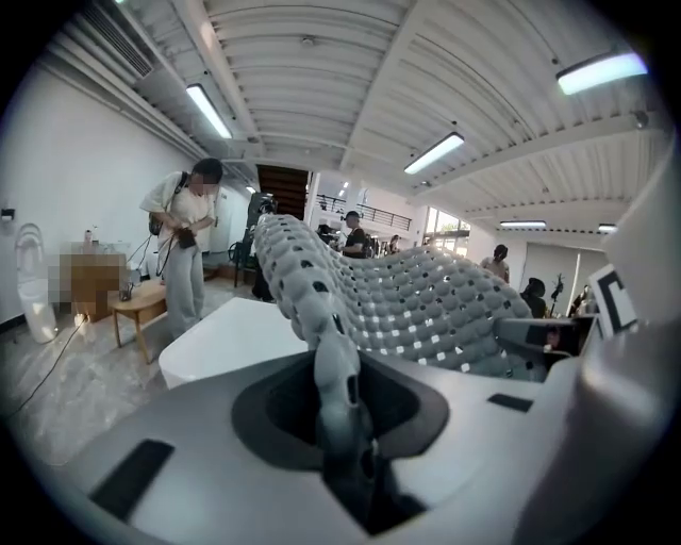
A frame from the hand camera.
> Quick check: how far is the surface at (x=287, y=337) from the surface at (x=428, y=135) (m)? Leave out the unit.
2.793
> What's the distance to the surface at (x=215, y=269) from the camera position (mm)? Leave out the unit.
2822
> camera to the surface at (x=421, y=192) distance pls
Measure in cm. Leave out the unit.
316.3
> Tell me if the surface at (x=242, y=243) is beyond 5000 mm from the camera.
No
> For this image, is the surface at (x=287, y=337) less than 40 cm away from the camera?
No
